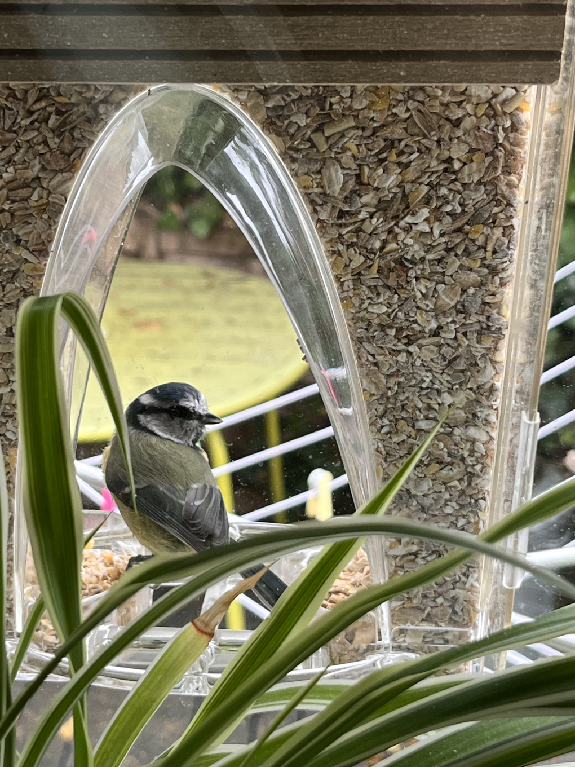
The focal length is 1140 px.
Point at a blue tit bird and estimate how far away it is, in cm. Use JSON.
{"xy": [174, 479], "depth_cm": 49.9}
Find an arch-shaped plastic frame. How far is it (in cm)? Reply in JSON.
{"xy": [252, 208], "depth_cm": 48.0}
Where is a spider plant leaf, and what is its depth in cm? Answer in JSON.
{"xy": [300, 598], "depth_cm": 37.1}
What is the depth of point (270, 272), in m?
0.489
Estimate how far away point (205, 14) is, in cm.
44.1
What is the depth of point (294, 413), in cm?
50.8
